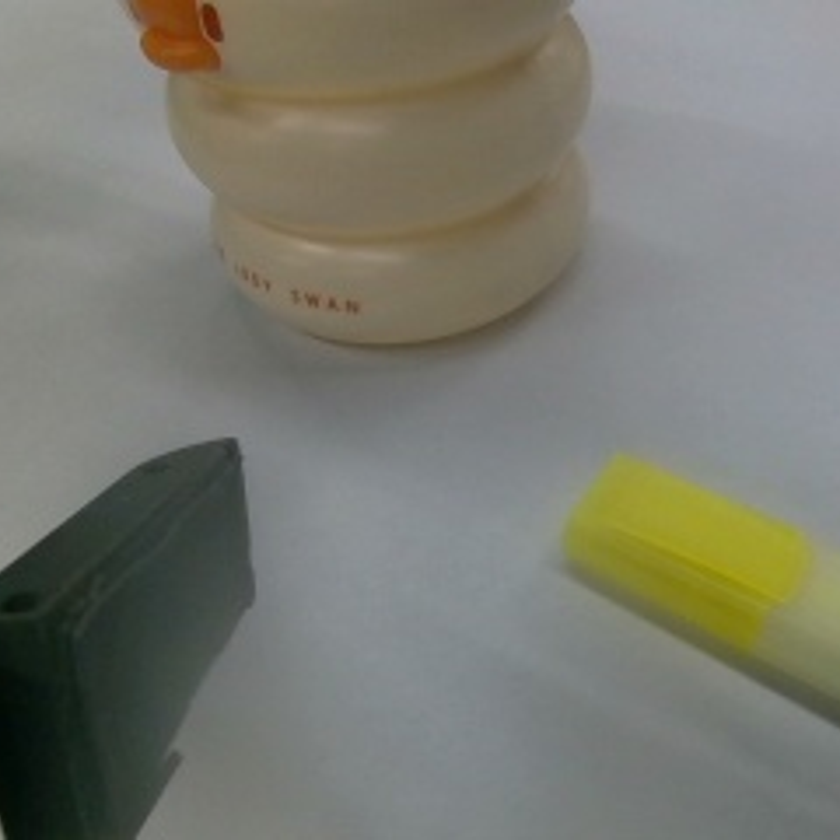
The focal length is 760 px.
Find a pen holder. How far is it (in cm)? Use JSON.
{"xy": [376, 117], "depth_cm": 15.0}
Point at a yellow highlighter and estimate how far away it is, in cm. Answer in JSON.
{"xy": [799, 614], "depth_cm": 12.6}
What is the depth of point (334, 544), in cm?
15.7
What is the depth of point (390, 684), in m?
0.136
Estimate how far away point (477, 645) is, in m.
0.140
